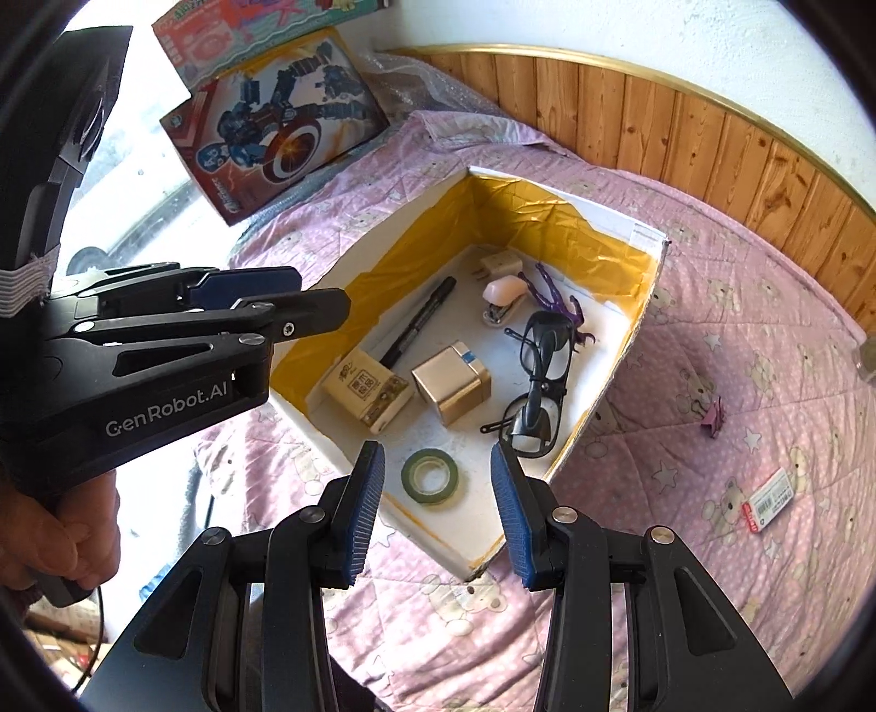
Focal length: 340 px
Trimming the image upward from its lower edge, which of the purple clip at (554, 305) or the tape roll is the first to be trimmed off?
the tape roll
Sorting by position in the frame with the lowest in the image listed first, which of the purple clip or the tape roll comes first?
the tape roll
